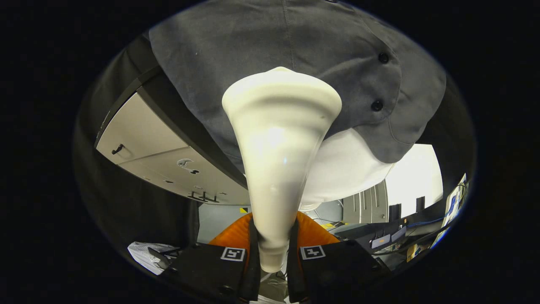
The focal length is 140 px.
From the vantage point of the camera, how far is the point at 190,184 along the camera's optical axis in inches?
19.12

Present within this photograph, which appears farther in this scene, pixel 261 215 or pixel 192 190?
pixel 192 190

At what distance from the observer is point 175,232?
0.850 meters

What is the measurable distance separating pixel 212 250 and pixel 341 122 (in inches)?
7.44

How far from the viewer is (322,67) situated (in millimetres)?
95

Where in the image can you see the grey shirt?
(270, 50)

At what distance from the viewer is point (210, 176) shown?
0.383m

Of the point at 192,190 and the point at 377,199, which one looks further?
the point at 192,190

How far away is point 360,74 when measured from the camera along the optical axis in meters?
0.090

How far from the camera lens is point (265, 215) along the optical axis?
0.337 feet

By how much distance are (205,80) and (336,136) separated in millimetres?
175

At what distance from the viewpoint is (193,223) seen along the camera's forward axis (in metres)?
1.148

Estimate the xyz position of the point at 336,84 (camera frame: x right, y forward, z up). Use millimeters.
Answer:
(62, 108, 83)

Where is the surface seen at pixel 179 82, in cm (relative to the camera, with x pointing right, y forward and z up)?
(-8.6, 8.5, 7.9)

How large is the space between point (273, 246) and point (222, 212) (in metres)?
1.356

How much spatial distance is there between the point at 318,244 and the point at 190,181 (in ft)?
1.645

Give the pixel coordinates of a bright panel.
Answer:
(415, 177)

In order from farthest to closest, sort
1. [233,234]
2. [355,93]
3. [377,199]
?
[377,199] → [355,93] → [233,234]

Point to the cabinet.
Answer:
(147, 156)

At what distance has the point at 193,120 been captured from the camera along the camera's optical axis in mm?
200
